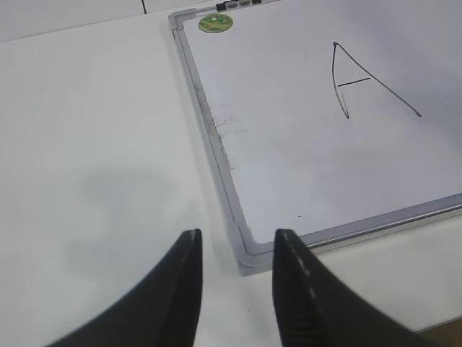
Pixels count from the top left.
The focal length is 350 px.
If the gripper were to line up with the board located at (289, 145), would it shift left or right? right
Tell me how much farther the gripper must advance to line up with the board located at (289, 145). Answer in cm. 27.5
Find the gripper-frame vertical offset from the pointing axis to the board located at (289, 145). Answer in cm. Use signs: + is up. -4.9
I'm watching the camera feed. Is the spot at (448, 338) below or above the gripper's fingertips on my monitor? below
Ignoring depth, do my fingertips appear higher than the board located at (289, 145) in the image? no
